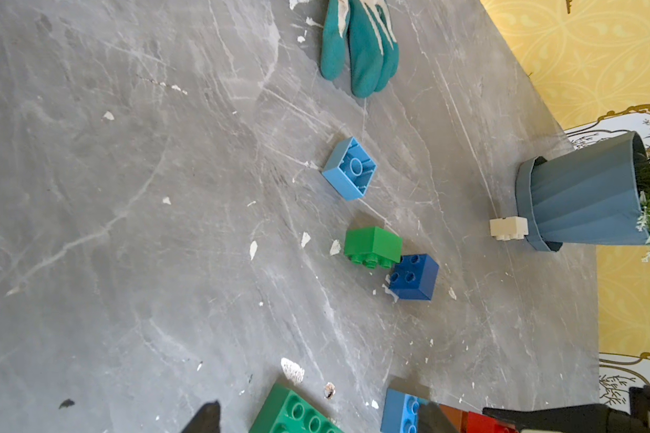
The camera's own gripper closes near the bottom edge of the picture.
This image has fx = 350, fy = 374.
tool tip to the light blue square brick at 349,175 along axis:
19 centimeters
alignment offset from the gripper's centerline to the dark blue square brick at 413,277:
right 8 centimeters / down 8 centimeters
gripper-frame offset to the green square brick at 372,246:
right 4 centimeters / down 4 centimeters / forward 16 centimeters
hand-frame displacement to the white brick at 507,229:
right 23 centimeters / down 11 centimeters / forward 31 centimeters
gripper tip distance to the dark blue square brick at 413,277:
21 centimeters
